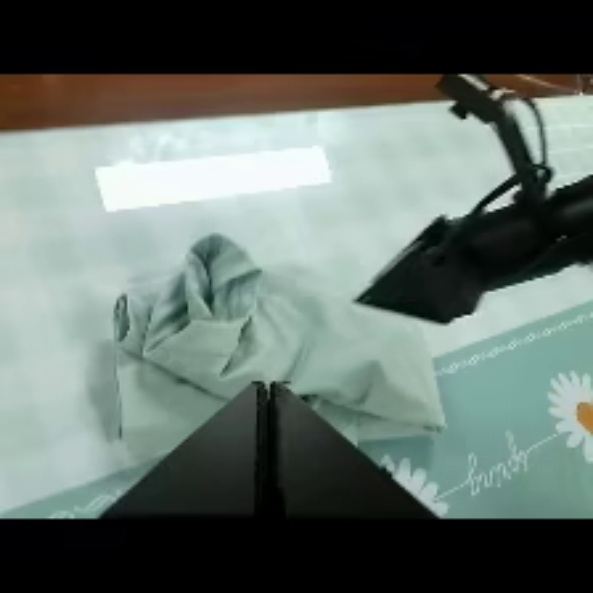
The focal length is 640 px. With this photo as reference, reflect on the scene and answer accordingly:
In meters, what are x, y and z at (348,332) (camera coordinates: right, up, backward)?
(0.076, -0.027, -0.681)

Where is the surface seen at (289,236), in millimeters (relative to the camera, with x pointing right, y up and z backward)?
(15, 79, -721)

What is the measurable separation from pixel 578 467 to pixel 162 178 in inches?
22.02

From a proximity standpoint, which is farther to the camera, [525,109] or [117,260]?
[525,109]

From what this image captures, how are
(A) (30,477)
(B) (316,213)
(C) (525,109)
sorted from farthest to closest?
1. (C) (525,109)
2. (B) (316,213)
3. (A) (30,477)

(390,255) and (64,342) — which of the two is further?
(390,255)

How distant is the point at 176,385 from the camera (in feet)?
1.896

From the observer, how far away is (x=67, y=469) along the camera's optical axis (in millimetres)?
508

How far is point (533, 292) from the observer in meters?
0.824

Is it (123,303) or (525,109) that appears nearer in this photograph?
(123,303)

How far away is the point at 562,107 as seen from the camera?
43.24 inches

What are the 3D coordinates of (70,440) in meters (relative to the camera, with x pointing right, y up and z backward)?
(-0.169, -0.110, -0.520)

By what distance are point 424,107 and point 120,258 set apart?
1.817ft

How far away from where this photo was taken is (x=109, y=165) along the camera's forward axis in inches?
26.76

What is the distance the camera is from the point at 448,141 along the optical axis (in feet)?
3.039

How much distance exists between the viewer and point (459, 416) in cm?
67.8

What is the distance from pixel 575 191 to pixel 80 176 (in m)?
0.467

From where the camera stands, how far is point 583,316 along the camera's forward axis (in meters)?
0.837

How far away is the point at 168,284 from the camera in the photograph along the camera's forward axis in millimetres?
618

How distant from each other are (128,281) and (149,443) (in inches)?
6.39

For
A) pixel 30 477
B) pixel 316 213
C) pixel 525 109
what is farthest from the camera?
pixel 525 109

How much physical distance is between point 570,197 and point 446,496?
31.2 centimetres

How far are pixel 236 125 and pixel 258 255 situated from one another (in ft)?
0.638
